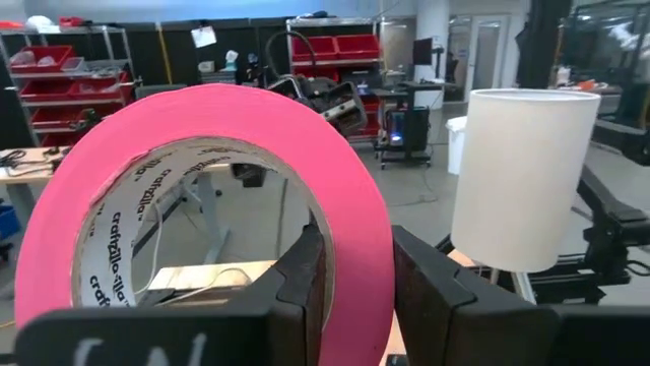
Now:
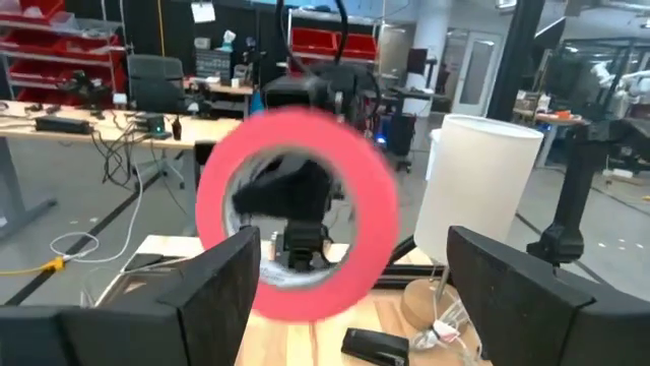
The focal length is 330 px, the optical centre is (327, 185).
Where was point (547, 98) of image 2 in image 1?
[567, 70]
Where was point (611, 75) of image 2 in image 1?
[634, 36]
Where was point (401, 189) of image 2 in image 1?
[424, 185]
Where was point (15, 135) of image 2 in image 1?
[34, 180]
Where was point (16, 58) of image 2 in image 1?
[36, 107]
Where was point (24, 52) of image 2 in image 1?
[42, 100]
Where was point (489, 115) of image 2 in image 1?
[522, 86]
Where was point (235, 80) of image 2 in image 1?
hidden
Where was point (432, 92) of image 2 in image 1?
[442, 81]
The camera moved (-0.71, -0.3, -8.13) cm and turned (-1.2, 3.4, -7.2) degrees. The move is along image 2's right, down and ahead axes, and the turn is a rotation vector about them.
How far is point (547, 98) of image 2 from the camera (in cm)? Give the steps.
In image 1: (567, 70)
Lens distortion: small
With the camera's turn undone = (567, 70) rotated by (1.2, -3.4, 7.2) degrees = (552, 96)
Parallax in x = 552 - 547 = 5 px, too small to triangulate
Estimated depth: about 520.4 cm
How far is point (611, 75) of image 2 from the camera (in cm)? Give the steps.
In image 1: (634, 36)
Lens distortion: small
With the camera's turn undone = (634, 36) rotated by (1.2, -3.4, 7.2) degrees = (617, 73)
Parallax in x = 617 - 611 = 6 px, too small to triangulate
Estimated depth: about 470.6 cm
